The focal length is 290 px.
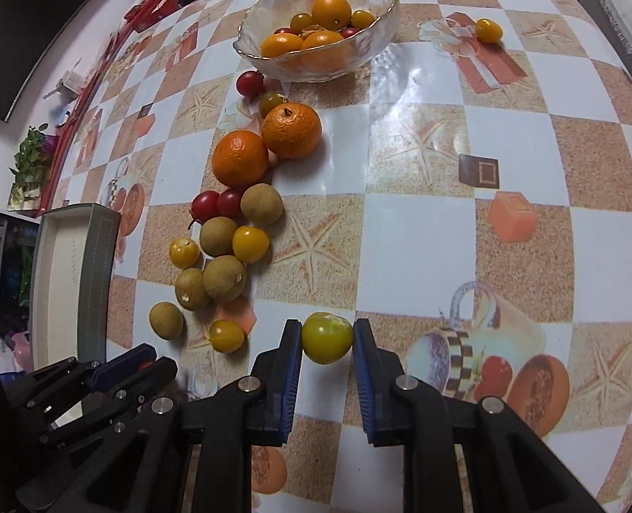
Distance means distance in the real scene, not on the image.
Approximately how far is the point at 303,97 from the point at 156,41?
1.220 feet

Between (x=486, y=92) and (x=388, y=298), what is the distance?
0.151 meters

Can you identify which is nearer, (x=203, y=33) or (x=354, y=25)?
(x=354, y=25)

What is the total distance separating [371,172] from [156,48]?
42.3cm

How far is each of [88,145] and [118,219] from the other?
0.713 ft

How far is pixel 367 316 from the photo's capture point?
14.9 centimetres

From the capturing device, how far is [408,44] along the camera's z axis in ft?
0.553

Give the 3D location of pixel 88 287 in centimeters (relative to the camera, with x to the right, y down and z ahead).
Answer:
(-21.1, 2.8, 20.5)

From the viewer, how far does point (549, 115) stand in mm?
126

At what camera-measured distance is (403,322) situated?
142 millimetres

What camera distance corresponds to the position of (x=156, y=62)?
0.296 metres

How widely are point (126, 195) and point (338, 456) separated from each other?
293 mm

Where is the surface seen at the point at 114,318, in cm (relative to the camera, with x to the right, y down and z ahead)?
(-19.6, 5.9, 22.5)

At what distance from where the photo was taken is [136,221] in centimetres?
23.1

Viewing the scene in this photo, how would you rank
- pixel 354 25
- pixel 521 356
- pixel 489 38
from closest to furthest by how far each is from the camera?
pixel 521 356, pixel 489 38, pixel 354 25

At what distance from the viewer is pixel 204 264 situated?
0.633 feet

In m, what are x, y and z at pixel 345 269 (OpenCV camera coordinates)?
(0.016, 0.007, 0.158)

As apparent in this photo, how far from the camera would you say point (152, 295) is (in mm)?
207

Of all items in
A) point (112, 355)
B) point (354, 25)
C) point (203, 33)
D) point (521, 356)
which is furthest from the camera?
point (203, 33)

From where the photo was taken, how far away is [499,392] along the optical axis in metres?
0.117

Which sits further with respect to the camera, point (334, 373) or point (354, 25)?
point (354, 25)

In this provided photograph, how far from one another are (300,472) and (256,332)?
9.7 centimetres

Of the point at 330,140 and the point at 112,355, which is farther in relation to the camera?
the point at 112,355
